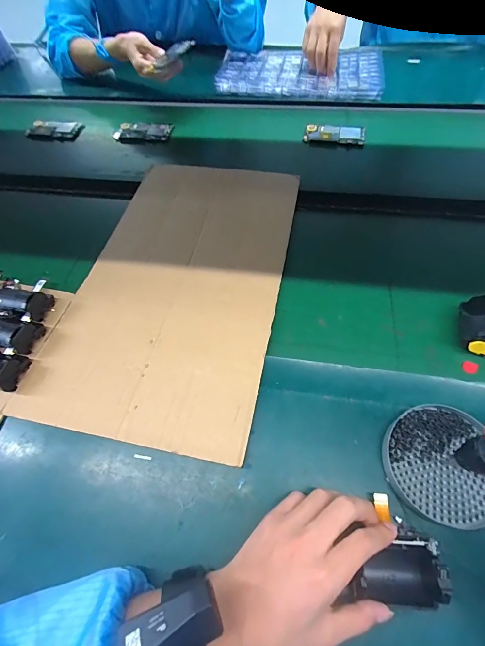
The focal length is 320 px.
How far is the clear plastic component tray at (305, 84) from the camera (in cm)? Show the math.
Edges: (215, 75), (384, 75)
True span ≈ 41.4 cm
Span in the image = 384 - 215 = 169 px
Distance from the camera = focal length · true span / span in the image = 320 · 41.4 / 169 = 78.4 cm
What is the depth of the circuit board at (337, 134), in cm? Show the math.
Edges: (303, 133), (365, 137)
True span ≈ 12.9 cm
Span in the image = √((365 - 303)² + (137 - 133)²) = 62 px
Distance from the camera = focal length · true span / span in the image = 320 · 12.9 / 62 = 66.6 cm
